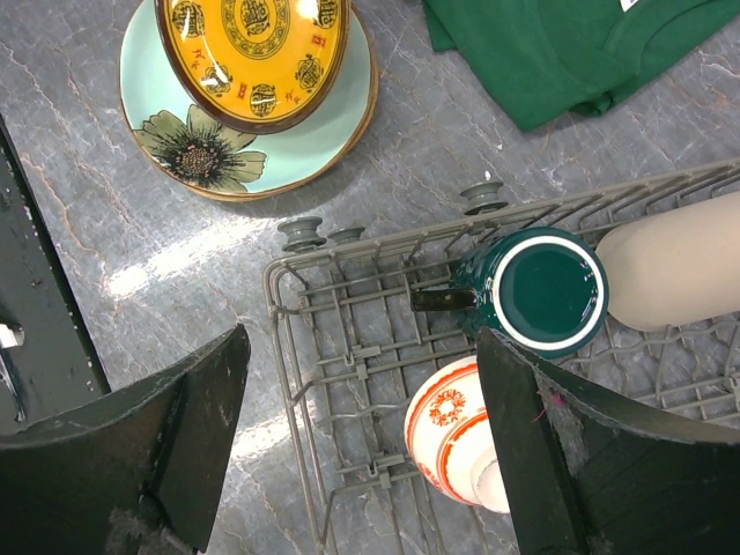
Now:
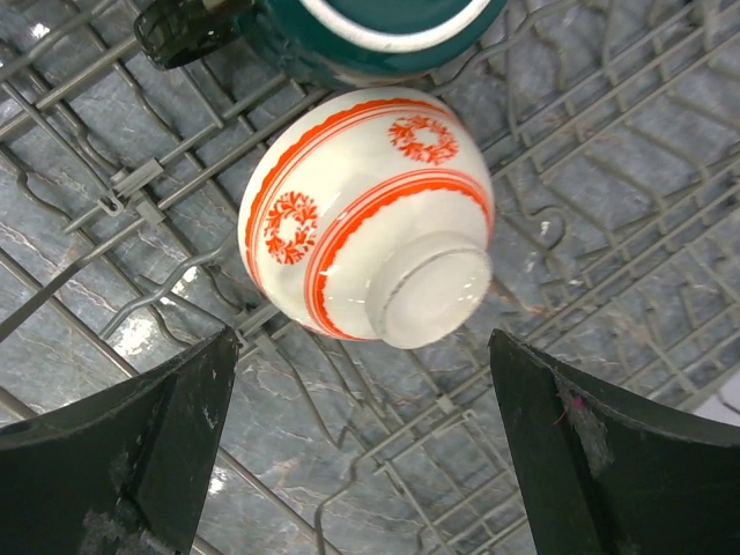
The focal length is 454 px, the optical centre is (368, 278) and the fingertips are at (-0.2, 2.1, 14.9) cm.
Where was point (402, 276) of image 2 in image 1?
[491, 460]
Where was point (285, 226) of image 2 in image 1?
[444, 405]
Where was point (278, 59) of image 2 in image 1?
[467, 325]
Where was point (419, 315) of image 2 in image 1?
[498, 489]
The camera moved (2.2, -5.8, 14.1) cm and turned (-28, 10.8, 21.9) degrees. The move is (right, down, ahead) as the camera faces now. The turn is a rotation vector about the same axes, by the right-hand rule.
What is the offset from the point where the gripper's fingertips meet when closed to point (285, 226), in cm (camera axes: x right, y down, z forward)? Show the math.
In image 1: (444, 405)
Lens distortion: small
With the camera's turn undone = (444, 405) rotated by (28, -10.8, -21.9) degrees = (356, 162)
Disparity in x = 356 − 285 = 71 px
Pixels from centre = 356 − 368 = -12 px
Depth = (focal length × move right − pixels from centre × move ahead) / disparity = (454 × 2.2 − (-12) × 14.1) / 71 = (998.8 − (-169.2)) / 71 = 1168 / 71 = 16.5 cm
Right of the camera = (x − centre x) × depth / focal length = (285 − 368) × 16.5 / 454 = -3.0 cm
Down from the camera = (y − centre y) × depth / focal length = (226 − 278) × 16.5 / 454 = -1.9 cm
From the fingertips = (right, down, depth) − fingertips = (-3.0, -1.9, 16.5) − (-0.2, 2.1, 14.9) = (-2.8, -4.0, 1.6) cm
Between the fingers? no
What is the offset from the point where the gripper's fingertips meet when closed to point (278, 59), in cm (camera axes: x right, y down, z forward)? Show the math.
In image 1: (467, 325)
Lens distortion: small
With the camera's turn undone = (467, 325) rotated by (28, -10.8, -21.9) degrees = (351, 73)
Disparity in x = 351 − 278 = 73 px
Pixels from centre = 351 − 368 = -17 px
Depth = (focal length × move right − pixels from centre × move ahead) / disparity = (454 × 2.2 − (-17) × 14.1) / 73 = (998.8 − (-239.7)) / 73 = 1238.5 / 73 = 17.0 cm
Right of the camera = (x − centre x) × depth / focal length = (278 − 368) × 17.0 / 454 = -3.4 cm
Down from the camera = (y − centre y) × depth / focal length = (59 − 278) × 17.0 / 454 = -8.2 cm
From the fingertips = (right, down, depth) − fingertips = (-3.4, -8.2, 17.0) − (-0.2, 2.1, 14.9) = (-3.2, -10.3, 2.1) cm
Between the fingers? no
